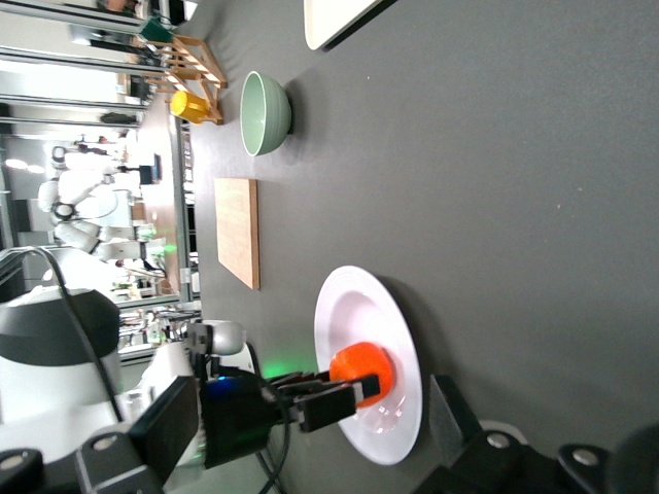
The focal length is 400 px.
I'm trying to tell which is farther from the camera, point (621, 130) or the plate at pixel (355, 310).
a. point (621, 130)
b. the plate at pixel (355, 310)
b

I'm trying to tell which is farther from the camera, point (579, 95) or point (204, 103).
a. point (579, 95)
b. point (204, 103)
b

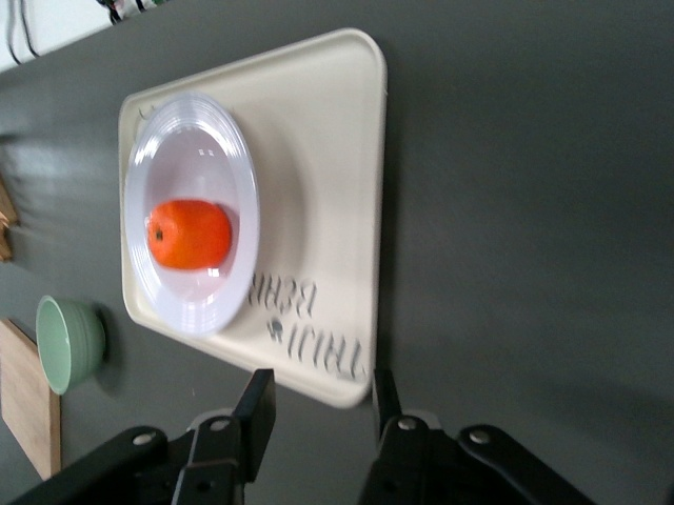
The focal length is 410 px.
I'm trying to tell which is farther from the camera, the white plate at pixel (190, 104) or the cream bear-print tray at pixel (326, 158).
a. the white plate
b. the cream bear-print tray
a

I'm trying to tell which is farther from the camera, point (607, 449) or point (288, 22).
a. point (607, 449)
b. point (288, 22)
b

